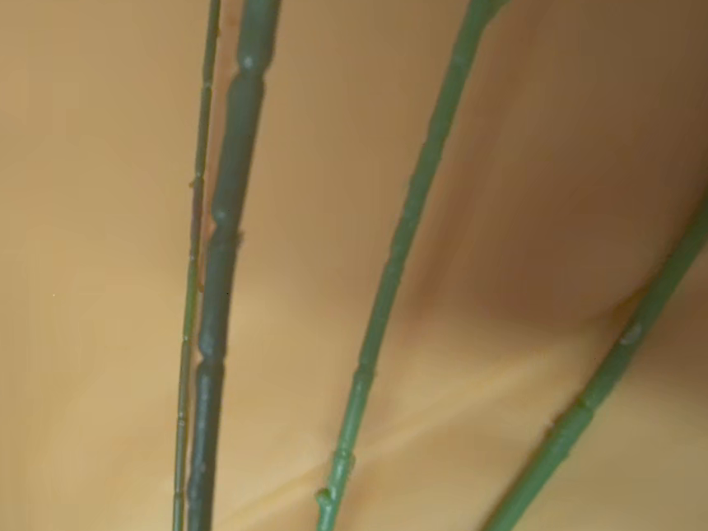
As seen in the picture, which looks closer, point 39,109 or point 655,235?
point 655,235

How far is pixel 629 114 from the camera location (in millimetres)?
161

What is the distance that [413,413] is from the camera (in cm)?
16.7

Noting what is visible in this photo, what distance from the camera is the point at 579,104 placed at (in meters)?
0.163

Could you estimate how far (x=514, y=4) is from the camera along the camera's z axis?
0.167 meters

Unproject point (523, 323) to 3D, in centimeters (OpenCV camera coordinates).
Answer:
(4.1, 1.5, 16.3)

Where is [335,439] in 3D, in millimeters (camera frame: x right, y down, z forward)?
(-6, 50, 171)

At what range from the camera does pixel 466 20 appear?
0.169 m

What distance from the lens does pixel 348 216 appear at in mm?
173

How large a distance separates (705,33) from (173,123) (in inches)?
5.49

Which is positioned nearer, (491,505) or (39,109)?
(491,505)

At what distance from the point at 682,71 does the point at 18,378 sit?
0.737 feet

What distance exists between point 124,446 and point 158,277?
0.060m

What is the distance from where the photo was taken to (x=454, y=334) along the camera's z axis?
16.6 centimetres

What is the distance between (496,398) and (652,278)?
0.144 ft

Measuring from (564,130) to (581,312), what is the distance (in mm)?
43

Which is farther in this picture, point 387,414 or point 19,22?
point 19,22

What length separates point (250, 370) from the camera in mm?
177

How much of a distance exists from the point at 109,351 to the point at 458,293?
11.9 cm

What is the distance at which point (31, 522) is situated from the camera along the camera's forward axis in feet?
0.632

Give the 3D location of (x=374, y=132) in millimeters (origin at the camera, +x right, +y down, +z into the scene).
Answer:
(3, -35, 173)
